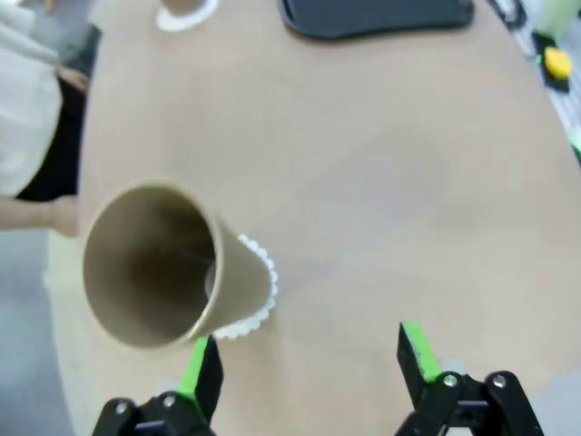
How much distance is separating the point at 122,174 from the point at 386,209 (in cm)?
29.2

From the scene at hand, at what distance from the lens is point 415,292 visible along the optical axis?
27.5 cm

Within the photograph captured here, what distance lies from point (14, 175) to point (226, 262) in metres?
0.53

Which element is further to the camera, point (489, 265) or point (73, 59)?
point (73, 59)

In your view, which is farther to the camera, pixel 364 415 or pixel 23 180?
pixel 23 180

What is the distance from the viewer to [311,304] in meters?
0.29

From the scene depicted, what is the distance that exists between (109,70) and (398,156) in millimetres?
416

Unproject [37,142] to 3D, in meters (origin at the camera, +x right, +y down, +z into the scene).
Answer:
(-0.442, -0.142, 0.445)

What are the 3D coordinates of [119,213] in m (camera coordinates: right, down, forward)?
(-0.094, -0.006, 0.165)

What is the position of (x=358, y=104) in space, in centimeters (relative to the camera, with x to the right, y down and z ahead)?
(7.1, -12.5, 32.6)

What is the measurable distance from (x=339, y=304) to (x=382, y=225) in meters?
0.08

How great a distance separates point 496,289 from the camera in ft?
0.86

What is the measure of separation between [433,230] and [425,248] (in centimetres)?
1.9

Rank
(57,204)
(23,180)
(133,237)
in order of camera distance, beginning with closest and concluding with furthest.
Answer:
(133,237), (23,180), (57,204)

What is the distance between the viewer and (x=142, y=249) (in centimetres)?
19.9

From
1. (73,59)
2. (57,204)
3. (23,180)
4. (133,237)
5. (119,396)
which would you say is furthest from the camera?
(73,59)

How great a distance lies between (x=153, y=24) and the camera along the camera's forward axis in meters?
0.41

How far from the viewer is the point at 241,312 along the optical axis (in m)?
0.20

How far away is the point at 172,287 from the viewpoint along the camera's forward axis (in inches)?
9.41

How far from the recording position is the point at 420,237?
0.29m

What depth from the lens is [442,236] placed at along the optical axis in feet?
0.93

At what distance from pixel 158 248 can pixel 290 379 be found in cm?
16.3

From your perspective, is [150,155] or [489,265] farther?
[150,155]
